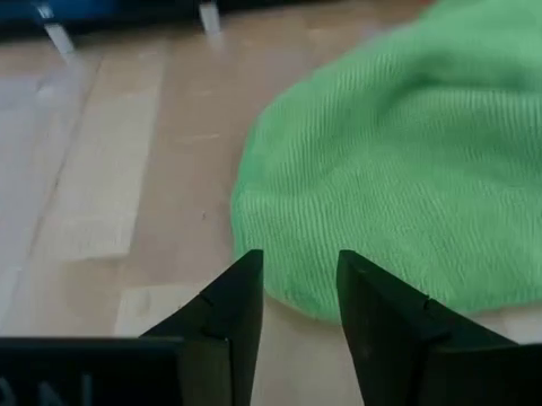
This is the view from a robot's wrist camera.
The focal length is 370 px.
What is the depth value of point (133, 19)?
(A) 36.6 cm (B) 25.0 cm (C) 17.2 cm
Answer:
(B) 25.0 cm
Is point (233, 273) located more distant from the camera compared to point (416, 359)?
(A) Yes (B) No
Answer:
(A) Yes
Based on this photo, what's the distance between point (311, 341) and point (457, 118)?
(A) 20.6 cm (B) 5.7 cm (C) 10.8 cm
Answer:
(C) 10.8 cm
At what distance from the camera does point (171, 168) appear?
(A) 80.4 cm (B) 38.5 cm (C) 18.4 cm
Answer:
(C) 18.4 cm
